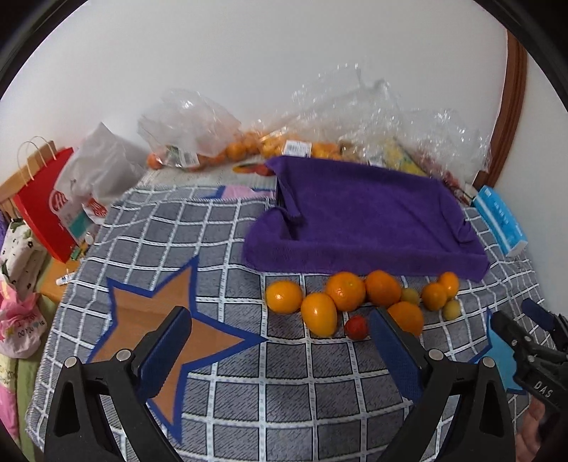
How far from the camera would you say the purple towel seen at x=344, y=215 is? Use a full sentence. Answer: The purple towel seen at x=344, y=215 lies at roughly 30.1 centimeters from the camera.
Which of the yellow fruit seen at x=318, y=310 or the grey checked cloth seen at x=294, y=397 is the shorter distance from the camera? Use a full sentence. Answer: Checking the yellow fruit seen at x=318, y=310 against the grey checked cloth seen at x=294, y=397, the one with less depth is the grey checked cloth.
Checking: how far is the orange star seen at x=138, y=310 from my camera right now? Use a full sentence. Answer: Seen from the camera, the orange star seen at x=138, y=310 lies at a depth of 19.0 centimeters.
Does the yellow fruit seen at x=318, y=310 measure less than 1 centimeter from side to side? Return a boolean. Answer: False
